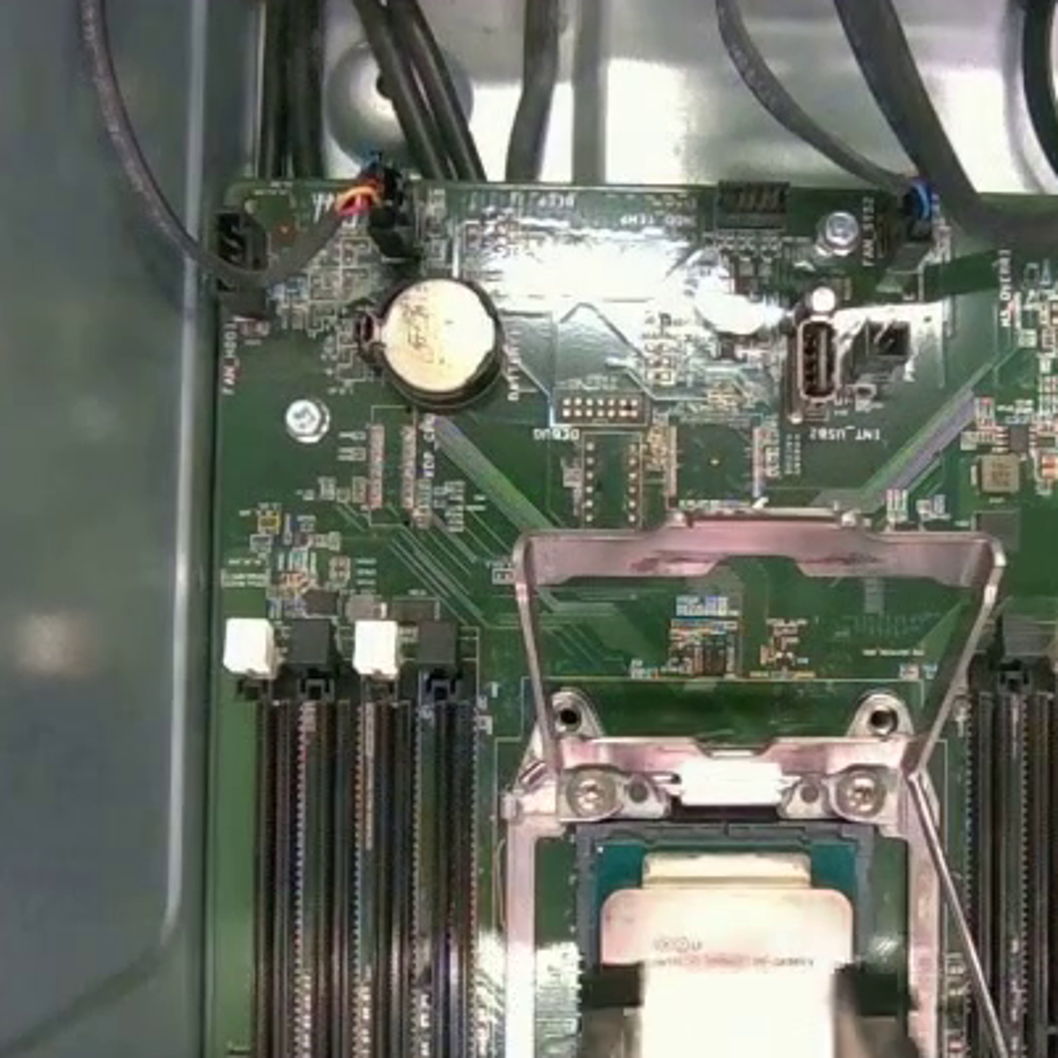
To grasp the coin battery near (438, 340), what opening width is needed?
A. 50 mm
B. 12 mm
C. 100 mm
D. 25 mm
D.

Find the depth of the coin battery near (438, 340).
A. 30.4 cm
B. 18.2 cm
B.

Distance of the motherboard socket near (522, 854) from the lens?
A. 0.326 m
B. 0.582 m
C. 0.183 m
C.

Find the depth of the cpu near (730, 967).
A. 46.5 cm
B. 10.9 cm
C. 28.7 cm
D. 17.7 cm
D.

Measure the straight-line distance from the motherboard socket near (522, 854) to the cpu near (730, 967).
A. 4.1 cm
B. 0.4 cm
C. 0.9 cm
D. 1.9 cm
A.

